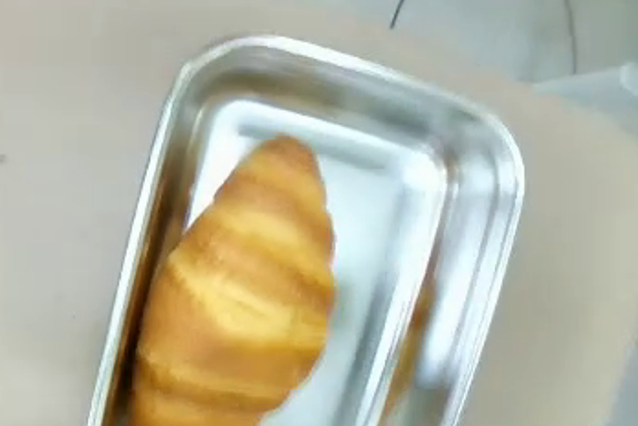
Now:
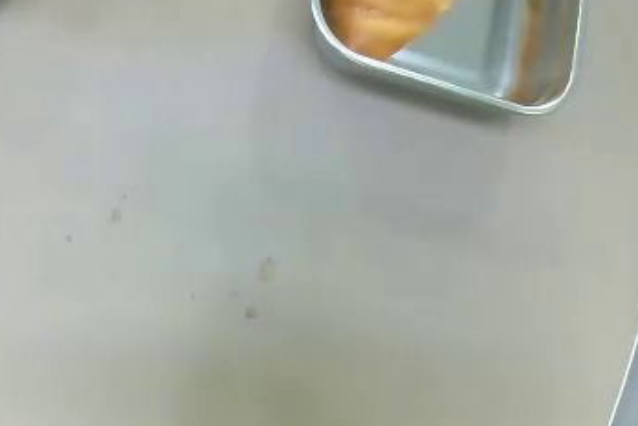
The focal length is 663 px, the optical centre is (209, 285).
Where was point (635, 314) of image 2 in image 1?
out of view
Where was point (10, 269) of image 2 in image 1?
out of view
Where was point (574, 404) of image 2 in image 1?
out of view
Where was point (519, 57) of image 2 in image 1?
out of view
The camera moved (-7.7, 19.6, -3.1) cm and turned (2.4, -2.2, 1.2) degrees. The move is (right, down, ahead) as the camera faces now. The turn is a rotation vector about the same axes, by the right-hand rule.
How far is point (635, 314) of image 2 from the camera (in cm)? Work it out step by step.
Same point in image 1: out of view, so can't triangulate
Estimated depth ≈ 32.4 cm
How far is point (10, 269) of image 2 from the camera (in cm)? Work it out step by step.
Same point in image 1: out of view, so can't triangulate
Estimated depth ≈ 32.4 cm
